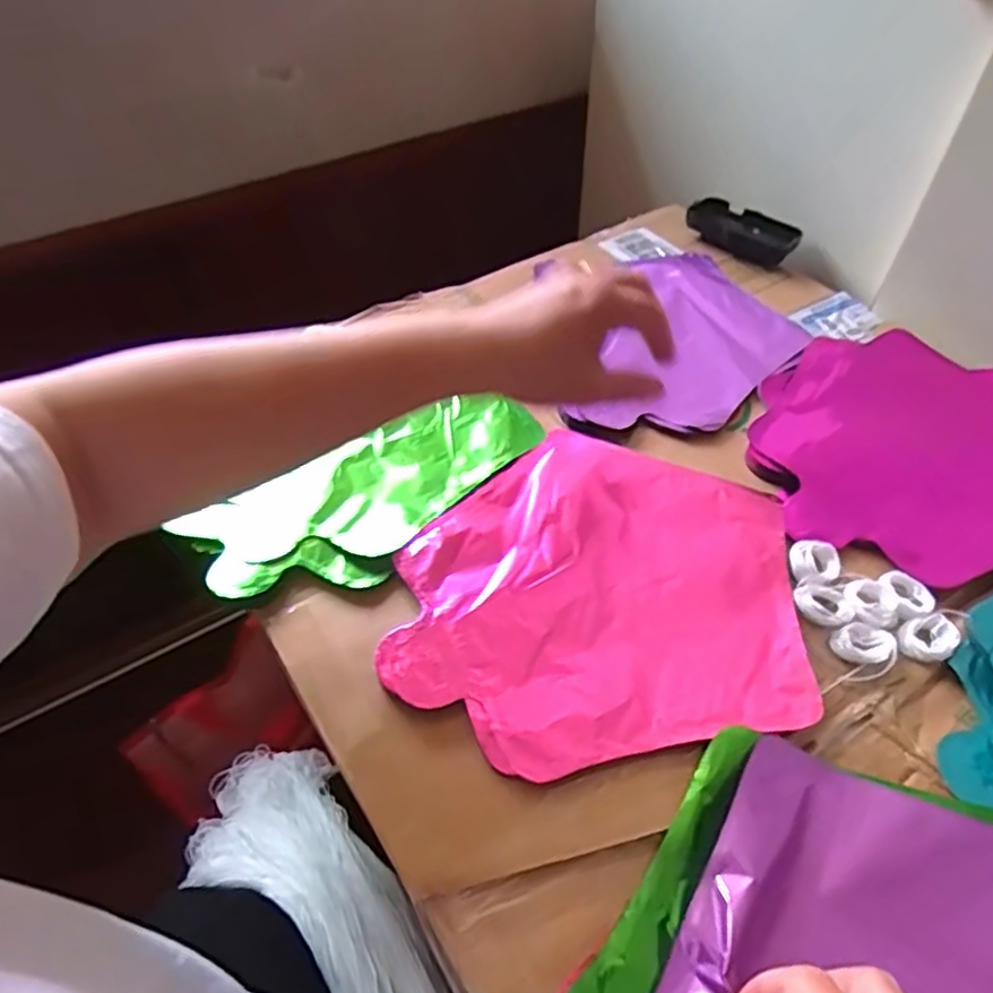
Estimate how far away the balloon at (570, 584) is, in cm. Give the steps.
Edge pixels: (374, 665), (812, 665)
Real span ≈ 26.4 cm
Apparent span = 812 - 374 = 438 px
Focal length ≈ 690 px
Distance = focal length · real span / apparent span = 690 · 26.4 / 438 = 41.6 cm
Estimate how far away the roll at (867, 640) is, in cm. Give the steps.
Edge pixels: (830, 635), (896, 655)
Real span ≈ 3.9 cm
Apparent span = √((896 - 830)² + (655 - 635)²) = 69 px
Distance = focal length · real span / apparent span = 690 · 3.9 / 69 = 39.0 cm
